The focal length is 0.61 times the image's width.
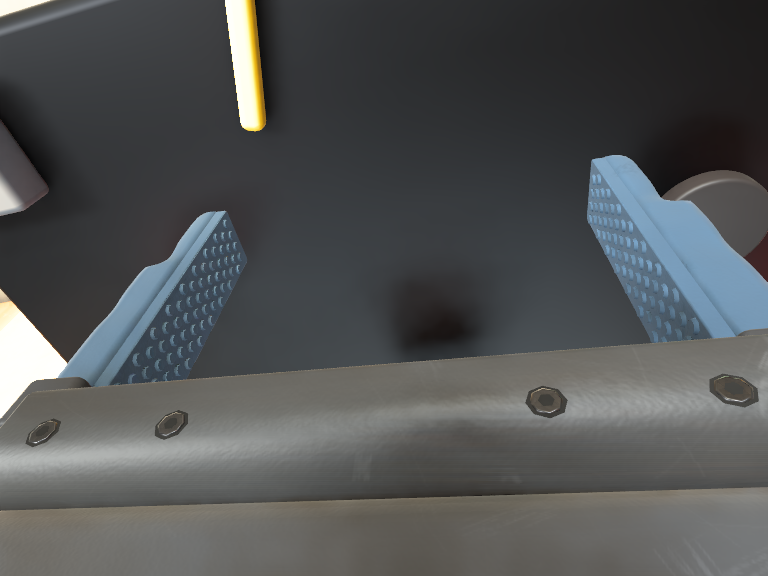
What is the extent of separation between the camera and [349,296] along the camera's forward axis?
578 mm

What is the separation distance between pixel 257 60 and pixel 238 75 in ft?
0.068

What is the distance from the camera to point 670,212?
0.348ft

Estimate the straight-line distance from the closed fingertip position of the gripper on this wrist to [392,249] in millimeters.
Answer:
384

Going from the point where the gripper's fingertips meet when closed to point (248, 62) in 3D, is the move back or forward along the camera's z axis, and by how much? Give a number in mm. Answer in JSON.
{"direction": "forward", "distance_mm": 253}

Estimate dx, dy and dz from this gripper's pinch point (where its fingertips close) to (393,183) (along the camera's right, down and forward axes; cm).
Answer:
(0.4, -8.3, 33.5)

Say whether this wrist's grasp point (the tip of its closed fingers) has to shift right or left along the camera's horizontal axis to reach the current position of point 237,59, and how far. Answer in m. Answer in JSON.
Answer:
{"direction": "left", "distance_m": 0.129}

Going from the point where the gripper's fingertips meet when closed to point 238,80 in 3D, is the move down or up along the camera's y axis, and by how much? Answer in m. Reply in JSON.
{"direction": "up", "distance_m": 0.156}

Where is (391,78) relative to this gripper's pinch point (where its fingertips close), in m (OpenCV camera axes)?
(0.001, -0.163, 0.275)

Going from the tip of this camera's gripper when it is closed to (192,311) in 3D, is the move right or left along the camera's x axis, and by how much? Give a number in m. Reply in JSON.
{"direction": "left", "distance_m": 0.057}

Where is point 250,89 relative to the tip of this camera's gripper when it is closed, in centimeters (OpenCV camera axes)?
(-12.2, -14.9, 26.6)

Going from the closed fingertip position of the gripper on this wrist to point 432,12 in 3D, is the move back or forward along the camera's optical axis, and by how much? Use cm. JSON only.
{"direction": "forward", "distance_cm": 24.2}

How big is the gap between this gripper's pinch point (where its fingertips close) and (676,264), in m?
0.079

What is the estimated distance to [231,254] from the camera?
6.07 inches

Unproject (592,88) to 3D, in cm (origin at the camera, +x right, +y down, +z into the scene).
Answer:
(18.3, -17.5, 42.1)

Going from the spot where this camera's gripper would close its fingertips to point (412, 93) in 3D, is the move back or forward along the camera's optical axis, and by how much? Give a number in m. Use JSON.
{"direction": "forward", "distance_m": 0.281}

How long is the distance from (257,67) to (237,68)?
0.055 feet

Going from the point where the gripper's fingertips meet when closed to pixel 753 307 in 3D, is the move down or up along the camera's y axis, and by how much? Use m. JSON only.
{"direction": "down", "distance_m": 0.027}

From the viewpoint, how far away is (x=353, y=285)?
56.8cm

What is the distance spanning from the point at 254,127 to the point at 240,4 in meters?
0.098
